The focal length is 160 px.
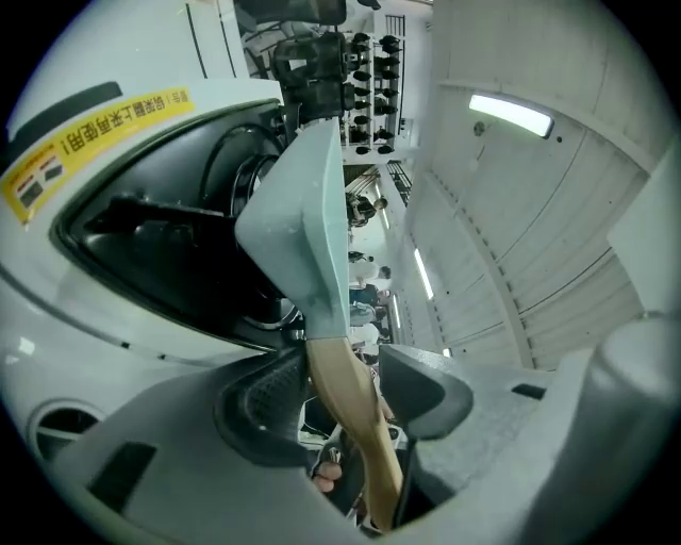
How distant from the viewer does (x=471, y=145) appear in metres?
1.613

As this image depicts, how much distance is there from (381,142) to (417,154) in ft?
3.202

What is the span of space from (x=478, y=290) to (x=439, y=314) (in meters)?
1.293

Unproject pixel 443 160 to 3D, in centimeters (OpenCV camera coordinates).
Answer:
(193.6, -210.6, 243.7)

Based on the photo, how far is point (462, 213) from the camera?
2.132m

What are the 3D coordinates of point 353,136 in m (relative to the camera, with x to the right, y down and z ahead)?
(0.186, -2.112, 2.125)

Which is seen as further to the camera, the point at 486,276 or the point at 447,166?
the point at 447,166

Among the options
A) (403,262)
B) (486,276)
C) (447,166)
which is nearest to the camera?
(486,276)

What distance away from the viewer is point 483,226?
176.4cm

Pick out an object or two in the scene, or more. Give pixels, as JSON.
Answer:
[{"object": "handle", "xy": [346, 395]}]

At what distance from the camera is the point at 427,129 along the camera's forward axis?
2.313 metres

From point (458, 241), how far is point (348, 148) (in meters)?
2.484

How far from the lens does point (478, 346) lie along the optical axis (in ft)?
6.061

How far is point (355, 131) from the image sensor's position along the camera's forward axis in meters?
2.052

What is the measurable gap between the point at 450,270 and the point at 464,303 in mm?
683

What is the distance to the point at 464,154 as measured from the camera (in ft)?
6.030

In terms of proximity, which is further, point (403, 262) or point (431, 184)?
point (403, 262)

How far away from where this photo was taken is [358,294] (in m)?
3.208
